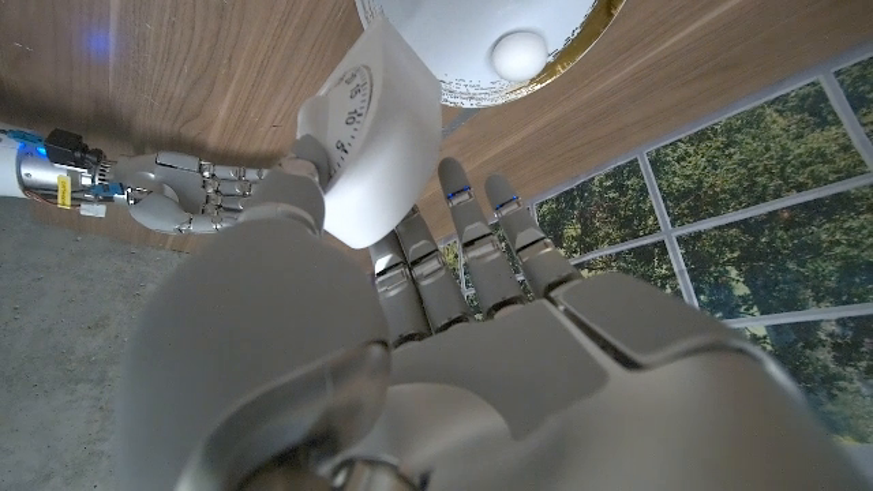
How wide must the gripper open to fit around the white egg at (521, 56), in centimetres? Roughly 6.0 centimetres.
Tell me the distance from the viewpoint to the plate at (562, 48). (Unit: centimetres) Estimated at 34.3 centimetres.
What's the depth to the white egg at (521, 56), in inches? 12.6 inches or so.
